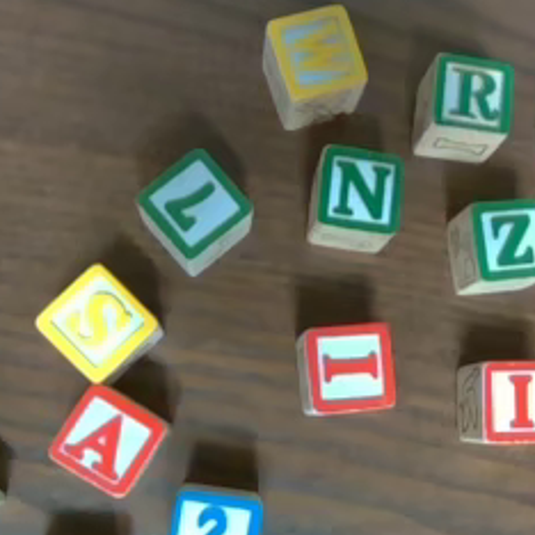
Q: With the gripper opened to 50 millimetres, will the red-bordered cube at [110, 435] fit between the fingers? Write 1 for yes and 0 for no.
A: 1
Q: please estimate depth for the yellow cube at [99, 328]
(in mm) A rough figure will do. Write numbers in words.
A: two hundred fifty millimetres
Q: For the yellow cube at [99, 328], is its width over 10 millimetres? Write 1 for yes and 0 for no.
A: 1
